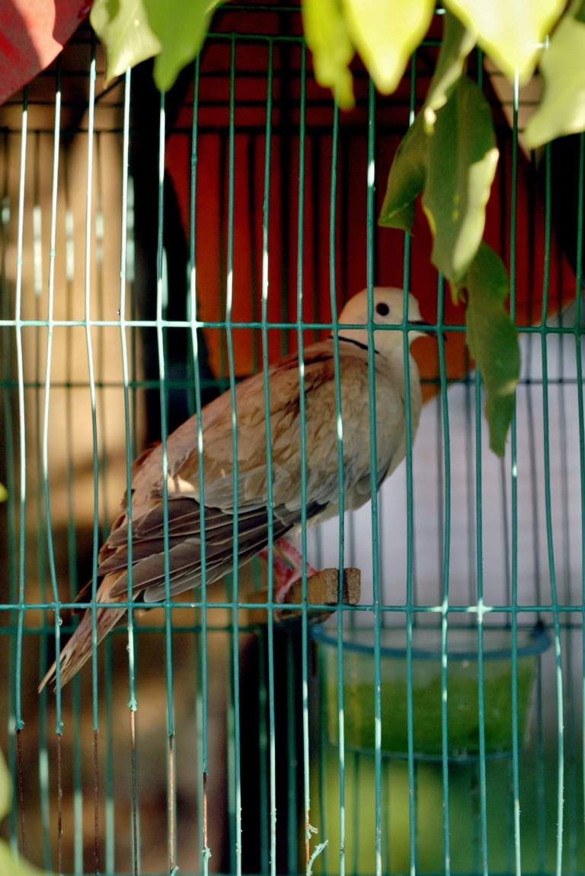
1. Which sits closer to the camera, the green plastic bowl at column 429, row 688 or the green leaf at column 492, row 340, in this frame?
the green leaf
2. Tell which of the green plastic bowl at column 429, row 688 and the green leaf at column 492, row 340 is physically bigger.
the green plastic bowl
